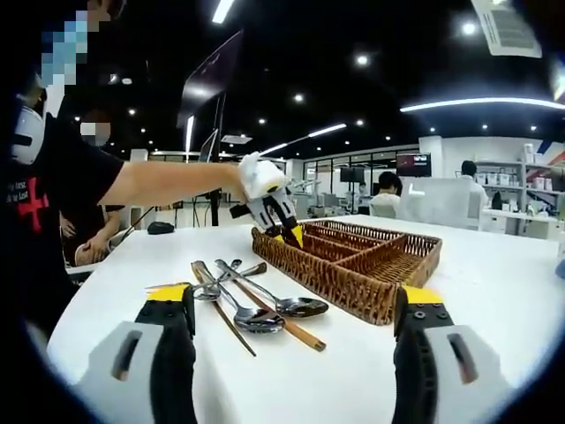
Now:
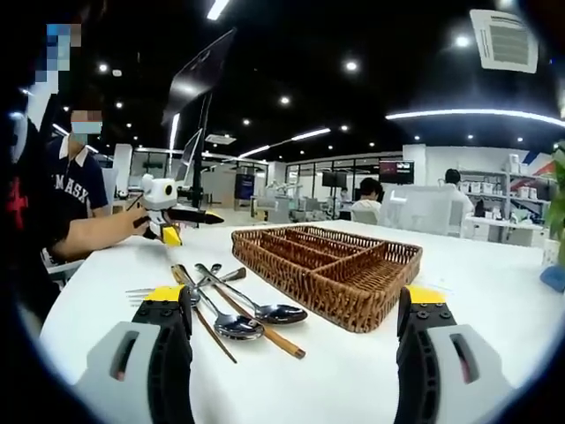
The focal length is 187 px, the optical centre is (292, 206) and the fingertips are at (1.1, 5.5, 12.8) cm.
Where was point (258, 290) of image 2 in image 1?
[279, 284]
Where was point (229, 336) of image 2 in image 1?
[249, 329]
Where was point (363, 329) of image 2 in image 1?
[383, 320]
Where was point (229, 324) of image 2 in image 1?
[249, 318]
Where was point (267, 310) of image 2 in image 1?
[288, 303]
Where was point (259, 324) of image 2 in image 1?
[279, 317]
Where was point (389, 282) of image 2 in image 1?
[409, 274]
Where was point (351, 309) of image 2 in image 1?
[372, 301]
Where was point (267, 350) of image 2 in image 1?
[286, 343]
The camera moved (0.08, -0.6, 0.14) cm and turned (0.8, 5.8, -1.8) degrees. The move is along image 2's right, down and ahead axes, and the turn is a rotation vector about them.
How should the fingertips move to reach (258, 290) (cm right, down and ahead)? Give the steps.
Same point in image 1: (279, 284)
Lens distortion: small
With the camera's turn undone = (279, 284) rotated by (-0.8, -5.8, 1.8) degrees = (257, 287)
Parallax in y = 287 − 290 = -3 px, too small to triangulate
Depth ≈ 25.9 cm
Right of the camera ≈ -5.1 cm
Down from the camera ≈ 12.7 cm
Offset = (right, down, depth) − fingertips = (-5.1, 12.7, 25.9) − (1.1, 5.5, 12.8) = (-6.2, 7.2, 13.1) cm
If I closed now, would that point be between the fingertips? no
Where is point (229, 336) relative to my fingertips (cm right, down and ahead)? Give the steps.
Same point in image 1: (249, 329)
Lens distortion: too large to triangulate
Depth ≈ 13.9 cm
Right of the camera ≈ -6.0 cm
Down from the camera ≈ 12.4 cm
Offset = (right, down, depth) − fingertips = (-6.0, 12.4, 13.9) − (1.1, 5.5, 12.8) = (-7.1, 6.9, 1.1) cm
If I closed now, would that point be between the fingertips? no
